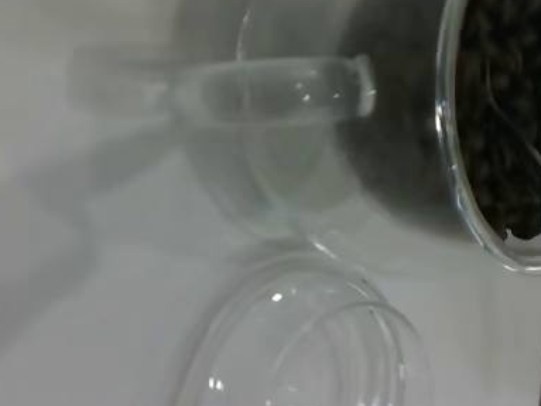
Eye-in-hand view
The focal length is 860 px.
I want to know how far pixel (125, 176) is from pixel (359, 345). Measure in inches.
Approximately 4.1 inches.

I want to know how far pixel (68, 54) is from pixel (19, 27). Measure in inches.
Approximately 0.5 inches.

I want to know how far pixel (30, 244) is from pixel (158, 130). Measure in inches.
Approximately 1.7 inches.

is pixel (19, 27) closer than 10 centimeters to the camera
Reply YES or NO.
NO

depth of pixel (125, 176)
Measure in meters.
Roughly 0.218 meters from the viewpoint.

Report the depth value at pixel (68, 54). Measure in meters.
About 0.205 meters.

